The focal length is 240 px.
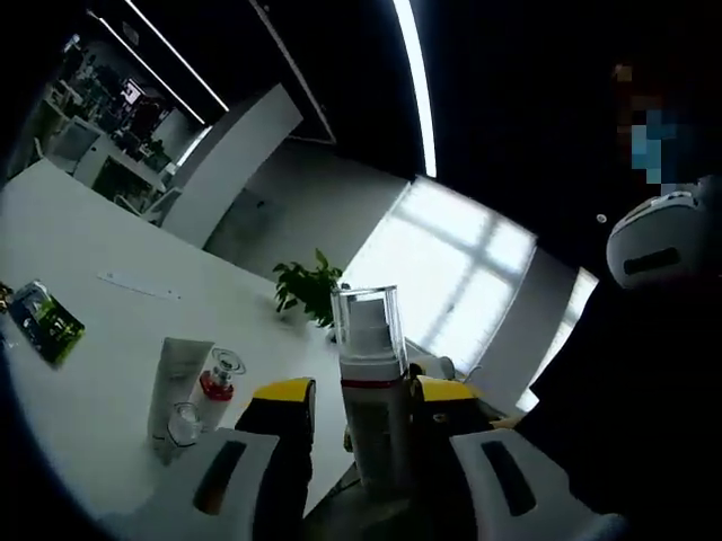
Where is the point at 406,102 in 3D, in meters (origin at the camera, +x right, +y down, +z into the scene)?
(0.431, -1.761, 2.018)

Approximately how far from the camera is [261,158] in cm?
271.5

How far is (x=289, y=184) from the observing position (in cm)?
331.6

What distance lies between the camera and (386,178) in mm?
2983

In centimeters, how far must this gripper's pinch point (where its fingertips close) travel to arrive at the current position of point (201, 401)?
21.4

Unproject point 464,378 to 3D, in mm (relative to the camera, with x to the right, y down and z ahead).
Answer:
(1001, 1090, 2099)

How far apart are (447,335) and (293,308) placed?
1.78 m

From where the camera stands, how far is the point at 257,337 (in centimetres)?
69.3

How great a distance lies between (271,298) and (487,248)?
2.25 metres

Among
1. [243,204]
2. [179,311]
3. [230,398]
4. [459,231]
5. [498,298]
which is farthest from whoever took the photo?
[243,204]

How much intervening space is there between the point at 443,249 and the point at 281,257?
2004mm

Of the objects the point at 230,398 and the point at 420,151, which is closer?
the point at 230,398

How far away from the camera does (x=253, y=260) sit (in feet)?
10.02

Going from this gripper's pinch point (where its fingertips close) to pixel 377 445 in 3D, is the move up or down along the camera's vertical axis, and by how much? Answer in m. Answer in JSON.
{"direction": "down", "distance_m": 0.033}

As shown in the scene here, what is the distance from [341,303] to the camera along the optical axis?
0.328 feet

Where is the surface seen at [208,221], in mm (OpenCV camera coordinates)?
(-2028, -634, 2555)

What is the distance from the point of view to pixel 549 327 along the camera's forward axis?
1926 millimetres

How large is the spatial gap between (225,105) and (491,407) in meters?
6.42

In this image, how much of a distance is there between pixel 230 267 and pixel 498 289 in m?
2.43

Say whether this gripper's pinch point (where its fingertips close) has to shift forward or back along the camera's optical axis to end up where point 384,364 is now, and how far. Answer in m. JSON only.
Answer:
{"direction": "back", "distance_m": 0.030}

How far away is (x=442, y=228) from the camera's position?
2.62 metres

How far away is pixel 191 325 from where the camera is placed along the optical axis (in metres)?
0.47

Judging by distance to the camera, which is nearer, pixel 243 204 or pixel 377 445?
pixel 377 445

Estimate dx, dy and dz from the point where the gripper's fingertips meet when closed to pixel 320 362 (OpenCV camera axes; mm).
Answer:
(-169, 303, 739)

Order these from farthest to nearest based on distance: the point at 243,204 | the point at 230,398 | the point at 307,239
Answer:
1. the point at 243,204
2. the point at 307,239
3. the point at 230,398

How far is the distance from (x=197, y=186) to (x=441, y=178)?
9.893ft

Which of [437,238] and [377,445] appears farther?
[437,238]
